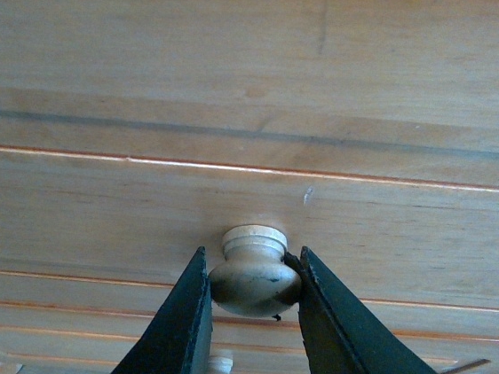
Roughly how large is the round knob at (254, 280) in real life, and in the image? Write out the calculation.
Real size ≈ 2.3 cm
Edges: (254, 225), (254, 315)
Size in pixels = 315 - 225 = 90 px
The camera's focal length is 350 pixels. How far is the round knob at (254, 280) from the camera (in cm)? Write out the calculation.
Depth = focal length × real size / size in pixels = 350 × 2.3 / 90 = 8.9 cm
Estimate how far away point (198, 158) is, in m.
0.075
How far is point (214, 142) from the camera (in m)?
0.071
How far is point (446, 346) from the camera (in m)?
0.169
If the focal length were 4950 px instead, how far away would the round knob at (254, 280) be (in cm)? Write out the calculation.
Depth = focal length × real size / size in pixels = 4950 × 2.3 / 90 = 126.5 cm
